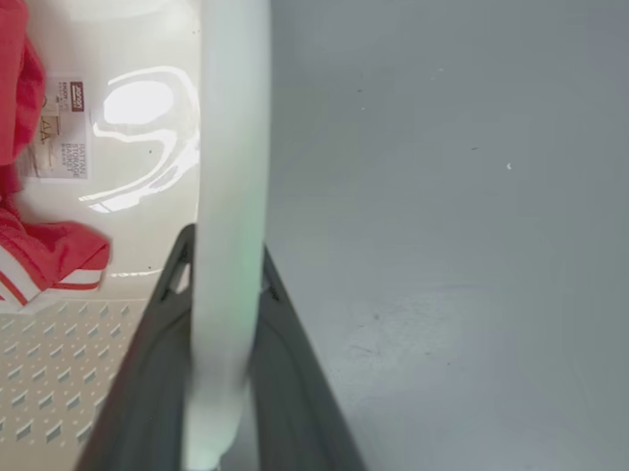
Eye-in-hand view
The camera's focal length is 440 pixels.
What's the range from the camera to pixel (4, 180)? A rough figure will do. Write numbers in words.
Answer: twenty centimetres
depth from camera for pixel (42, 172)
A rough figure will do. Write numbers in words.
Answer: twenty-one centimetres
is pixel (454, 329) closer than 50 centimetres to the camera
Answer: yes
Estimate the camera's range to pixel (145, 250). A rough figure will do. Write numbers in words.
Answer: twenty-three centimetres
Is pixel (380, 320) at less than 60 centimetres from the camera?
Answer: yes
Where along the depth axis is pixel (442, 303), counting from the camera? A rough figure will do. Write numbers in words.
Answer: twenty-five centimetres
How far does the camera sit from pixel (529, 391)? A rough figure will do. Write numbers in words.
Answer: twenty-six centimetres
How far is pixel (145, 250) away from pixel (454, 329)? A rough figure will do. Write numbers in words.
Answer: seventeen centimetres
